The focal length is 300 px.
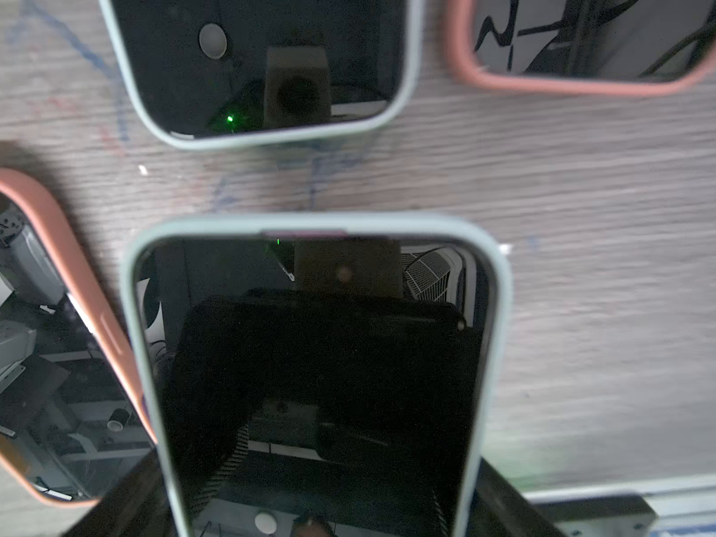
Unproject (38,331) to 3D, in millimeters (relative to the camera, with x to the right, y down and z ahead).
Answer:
(-119, 22, 98)

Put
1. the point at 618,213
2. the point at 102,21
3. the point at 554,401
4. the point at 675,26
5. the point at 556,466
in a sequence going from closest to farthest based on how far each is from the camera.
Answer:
the point at 102,21 < the point at 675,26 < the point at 618,213 < the point at 554,401 < the point at 556,466

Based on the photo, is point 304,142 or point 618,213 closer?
point 304,142

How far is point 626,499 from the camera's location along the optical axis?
0.663ft

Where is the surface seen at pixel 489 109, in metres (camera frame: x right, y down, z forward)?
(0.037, -0.042, 0.091)

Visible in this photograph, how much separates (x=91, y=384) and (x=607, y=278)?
20.6 cm

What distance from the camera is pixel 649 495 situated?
0.204 m

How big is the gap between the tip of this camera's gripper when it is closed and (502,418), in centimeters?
10.3

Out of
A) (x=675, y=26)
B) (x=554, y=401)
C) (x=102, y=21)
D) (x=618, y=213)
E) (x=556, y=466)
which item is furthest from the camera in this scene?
(x=556, y=466)

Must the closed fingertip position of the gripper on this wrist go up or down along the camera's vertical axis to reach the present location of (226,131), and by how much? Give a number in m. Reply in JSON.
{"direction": "up", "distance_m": 0.085}

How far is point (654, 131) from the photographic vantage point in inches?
4.02

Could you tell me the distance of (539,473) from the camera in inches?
7.16

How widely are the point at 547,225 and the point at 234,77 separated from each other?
4.22 inches

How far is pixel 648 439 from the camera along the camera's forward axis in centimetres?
17.8

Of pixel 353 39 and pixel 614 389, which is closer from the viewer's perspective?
pixel 353 39

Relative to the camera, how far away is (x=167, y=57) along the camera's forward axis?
67 mm

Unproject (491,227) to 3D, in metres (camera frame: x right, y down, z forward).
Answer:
(0.044, -0.013, 0.109)

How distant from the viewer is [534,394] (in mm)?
151

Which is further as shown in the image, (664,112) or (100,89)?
(664,112)

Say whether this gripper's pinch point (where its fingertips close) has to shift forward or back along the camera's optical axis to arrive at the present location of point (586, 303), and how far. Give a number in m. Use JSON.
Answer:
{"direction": "forward", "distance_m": 0.035}

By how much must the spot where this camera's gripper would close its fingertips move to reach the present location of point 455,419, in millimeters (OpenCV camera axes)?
(31, -21, -27)

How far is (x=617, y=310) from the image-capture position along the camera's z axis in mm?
133

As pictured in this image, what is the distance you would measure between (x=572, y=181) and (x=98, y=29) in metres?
0.139

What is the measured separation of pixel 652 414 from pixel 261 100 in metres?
0.222

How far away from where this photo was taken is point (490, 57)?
8.4cm

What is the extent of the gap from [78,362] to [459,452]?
13.7cm
